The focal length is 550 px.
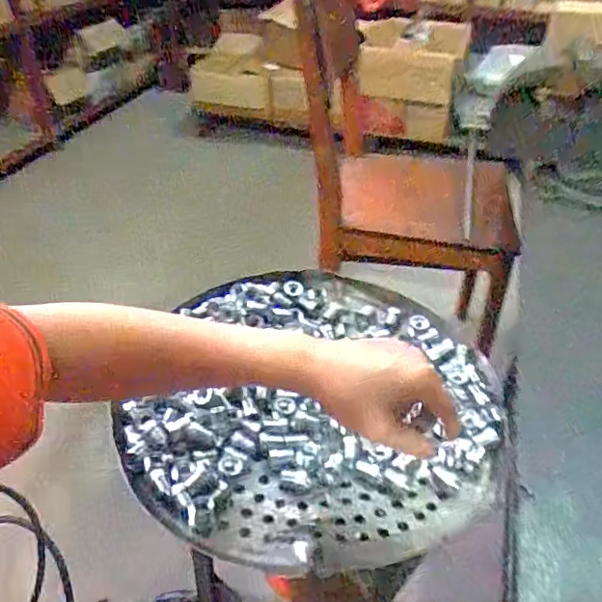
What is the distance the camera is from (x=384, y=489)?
1.648ft

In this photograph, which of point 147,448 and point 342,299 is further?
point 342,299

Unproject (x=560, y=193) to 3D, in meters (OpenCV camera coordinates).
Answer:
(0.406, -0.168, 0.867)

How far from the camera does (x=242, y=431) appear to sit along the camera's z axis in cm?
53.1

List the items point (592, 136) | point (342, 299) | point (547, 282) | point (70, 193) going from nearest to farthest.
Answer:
point (70, 193) < point (342, 299) < point (592, 136) < point (547, 282)

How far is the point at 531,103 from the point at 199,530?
73.8 centimetres

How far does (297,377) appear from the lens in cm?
37.2

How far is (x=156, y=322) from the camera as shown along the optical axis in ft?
1.251

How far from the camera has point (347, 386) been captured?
0.382m

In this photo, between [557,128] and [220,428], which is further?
[557,128]

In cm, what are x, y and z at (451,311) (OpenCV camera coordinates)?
(29.4, 2.0, 107.7)

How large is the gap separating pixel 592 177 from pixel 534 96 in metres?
0.158

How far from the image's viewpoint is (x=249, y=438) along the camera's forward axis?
1.733 feet

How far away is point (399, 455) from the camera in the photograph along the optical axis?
517 mm

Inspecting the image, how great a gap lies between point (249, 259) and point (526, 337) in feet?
1.799

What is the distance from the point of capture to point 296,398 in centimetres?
57.4

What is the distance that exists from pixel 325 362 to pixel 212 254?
1.123 ft

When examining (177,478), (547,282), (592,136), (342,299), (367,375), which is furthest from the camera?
(547,282)

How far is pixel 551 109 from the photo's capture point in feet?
2.686

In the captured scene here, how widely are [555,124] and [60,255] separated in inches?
28.58

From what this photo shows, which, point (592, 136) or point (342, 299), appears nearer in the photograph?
point (342, 299)

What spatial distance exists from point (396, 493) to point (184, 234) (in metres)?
0.354

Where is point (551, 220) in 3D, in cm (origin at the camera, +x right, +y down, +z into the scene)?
(40.6, -13.1, 89.7)
